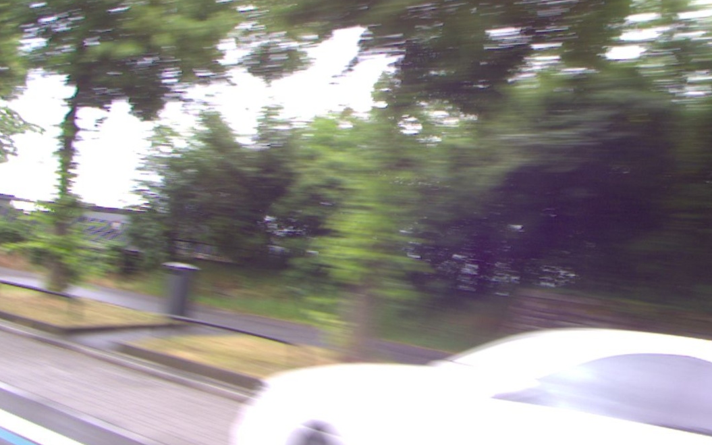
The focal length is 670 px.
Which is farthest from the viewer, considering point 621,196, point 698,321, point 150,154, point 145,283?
point 150,154

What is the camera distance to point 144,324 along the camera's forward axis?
484 inches

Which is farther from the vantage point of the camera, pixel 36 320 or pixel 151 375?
pixel 36 320

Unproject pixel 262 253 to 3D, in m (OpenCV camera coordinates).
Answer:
(-2.65, 0.92, 20.23)

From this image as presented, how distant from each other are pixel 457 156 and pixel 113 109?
7363 millimetres

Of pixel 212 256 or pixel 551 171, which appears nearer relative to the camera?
pixel 551 171

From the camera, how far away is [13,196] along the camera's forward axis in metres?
32.3

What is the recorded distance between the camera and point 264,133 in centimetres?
1856

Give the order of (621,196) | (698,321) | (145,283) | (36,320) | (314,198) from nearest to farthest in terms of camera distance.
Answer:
(698,321) → (36,320) → (621,196) → (314,198) → (145,283)

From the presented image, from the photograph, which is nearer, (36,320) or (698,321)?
(698,321)

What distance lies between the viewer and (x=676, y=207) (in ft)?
38.1

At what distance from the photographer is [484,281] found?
1812cm

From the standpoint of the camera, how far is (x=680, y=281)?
40.1 feet

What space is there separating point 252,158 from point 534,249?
807 centimetres

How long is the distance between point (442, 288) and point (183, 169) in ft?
32.3

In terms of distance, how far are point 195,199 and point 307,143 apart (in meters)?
3.59

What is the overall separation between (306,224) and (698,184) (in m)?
11.5

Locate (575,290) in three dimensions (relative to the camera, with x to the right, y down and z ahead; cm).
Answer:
(469, 138, 1371)

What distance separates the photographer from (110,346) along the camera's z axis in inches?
412

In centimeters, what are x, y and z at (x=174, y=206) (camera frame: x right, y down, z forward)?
(-525, -40, 2101)

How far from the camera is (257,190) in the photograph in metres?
21.3

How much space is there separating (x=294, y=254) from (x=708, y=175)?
1040 centimetres

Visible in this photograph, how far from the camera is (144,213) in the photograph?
22.3 meters
